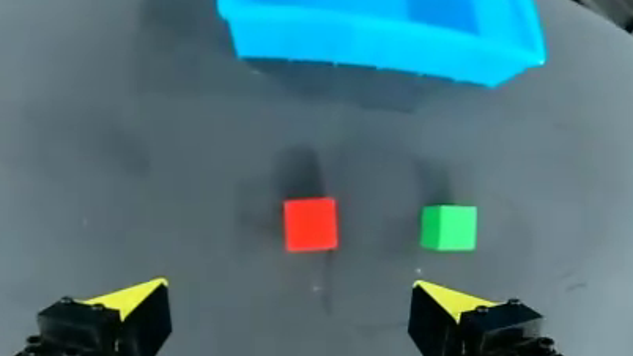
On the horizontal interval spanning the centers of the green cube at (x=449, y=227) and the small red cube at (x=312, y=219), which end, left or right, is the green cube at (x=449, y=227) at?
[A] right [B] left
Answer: A
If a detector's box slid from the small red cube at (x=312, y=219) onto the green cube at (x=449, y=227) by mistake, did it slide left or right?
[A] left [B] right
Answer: B
